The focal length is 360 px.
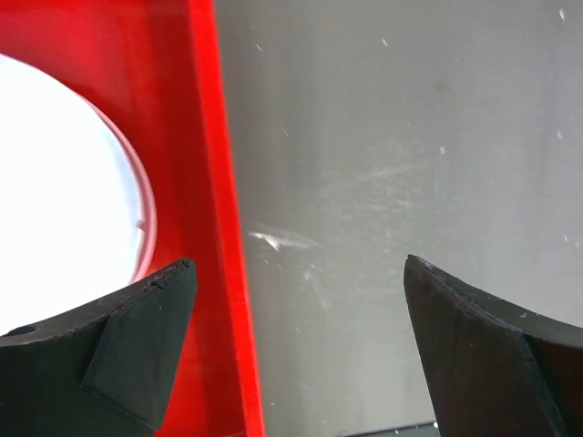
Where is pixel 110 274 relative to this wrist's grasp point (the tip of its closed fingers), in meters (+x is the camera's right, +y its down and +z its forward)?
(-0.128, 0.019, 0.093)

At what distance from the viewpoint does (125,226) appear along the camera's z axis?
0.785 ft

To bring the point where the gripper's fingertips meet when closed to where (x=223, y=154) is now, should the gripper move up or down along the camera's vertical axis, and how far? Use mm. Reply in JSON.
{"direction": "up", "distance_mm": 71}

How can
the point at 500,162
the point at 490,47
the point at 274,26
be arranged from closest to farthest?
the point at 274,26, the point at 490,47, the point at 500,162

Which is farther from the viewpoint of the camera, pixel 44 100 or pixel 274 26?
pixel 274 26

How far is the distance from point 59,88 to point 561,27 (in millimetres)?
407

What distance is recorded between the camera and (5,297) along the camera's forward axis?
0.783 feet

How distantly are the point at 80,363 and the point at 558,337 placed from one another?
0.310 ft

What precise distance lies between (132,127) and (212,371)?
0.714 ft

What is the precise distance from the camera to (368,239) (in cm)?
32.7

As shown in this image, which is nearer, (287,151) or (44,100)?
(44,100)

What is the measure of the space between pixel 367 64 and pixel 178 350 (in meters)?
0.266

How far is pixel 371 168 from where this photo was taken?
1.033 ft

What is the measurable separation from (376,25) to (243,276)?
23.8cm

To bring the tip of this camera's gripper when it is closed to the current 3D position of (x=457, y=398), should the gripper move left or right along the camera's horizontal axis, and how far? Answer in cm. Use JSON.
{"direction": "right", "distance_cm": 4.4}

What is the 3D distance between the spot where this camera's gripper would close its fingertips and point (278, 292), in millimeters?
181

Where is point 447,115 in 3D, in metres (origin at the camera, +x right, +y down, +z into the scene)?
(0.135, -0.093, 0.316)

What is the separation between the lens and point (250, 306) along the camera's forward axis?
32.2cm

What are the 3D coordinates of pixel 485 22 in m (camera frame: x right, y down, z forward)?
(0.165, -0.171, 0.305)

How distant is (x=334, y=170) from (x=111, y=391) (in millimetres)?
253

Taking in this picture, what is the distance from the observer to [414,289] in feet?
0.437

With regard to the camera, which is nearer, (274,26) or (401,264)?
(274,26)

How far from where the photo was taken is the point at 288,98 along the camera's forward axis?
293mm

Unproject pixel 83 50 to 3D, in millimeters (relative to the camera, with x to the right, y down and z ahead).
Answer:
(-156, -124, 258)

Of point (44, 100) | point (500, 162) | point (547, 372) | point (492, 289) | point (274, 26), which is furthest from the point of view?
point (492, 289)

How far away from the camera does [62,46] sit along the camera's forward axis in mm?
256

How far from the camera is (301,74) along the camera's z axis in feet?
0.953
